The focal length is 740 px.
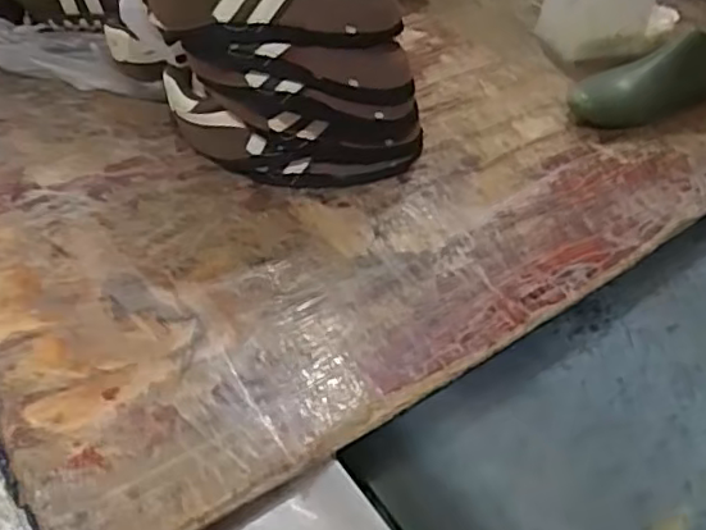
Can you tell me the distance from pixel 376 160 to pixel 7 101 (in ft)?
1.505

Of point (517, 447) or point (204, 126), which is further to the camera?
point (204, 126)

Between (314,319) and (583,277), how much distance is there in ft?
0.847

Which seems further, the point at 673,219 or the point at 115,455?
the point at 673,219

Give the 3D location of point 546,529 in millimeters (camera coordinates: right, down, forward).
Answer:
(139, 191, 556)

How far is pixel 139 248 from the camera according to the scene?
0.690 m

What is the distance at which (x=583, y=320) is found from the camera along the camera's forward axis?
716 mm

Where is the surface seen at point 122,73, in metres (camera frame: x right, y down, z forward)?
(-0.281, -0.234, 0.871)

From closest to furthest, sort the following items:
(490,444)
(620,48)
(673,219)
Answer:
(490,444), (673,219), (620,48)

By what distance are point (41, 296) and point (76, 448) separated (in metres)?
0.168

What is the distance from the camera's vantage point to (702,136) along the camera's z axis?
880mm

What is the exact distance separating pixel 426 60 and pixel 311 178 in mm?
320

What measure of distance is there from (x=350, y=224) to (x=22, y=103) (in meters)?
0.447

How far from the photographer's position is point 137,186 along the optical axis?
2.487 ft

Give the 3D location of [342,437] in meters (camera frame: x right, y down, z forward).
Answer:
(-0.008, 0.127, 0.557)

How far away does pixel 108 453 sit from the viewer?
0.520 m

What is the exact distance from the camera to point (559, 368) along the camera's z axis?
0.666 metres

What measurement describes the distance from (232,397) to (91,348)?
0.126 meters

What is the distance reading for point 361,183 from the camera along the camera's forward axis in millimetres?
779

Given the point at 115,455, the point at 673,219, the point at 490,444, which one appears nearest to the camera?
the point at 115,455

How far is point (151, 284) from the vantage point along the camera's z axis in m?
0.654

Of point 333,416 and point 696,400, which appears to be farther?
point 696,400

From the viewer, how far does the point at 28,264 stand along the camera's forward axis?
2.167ft
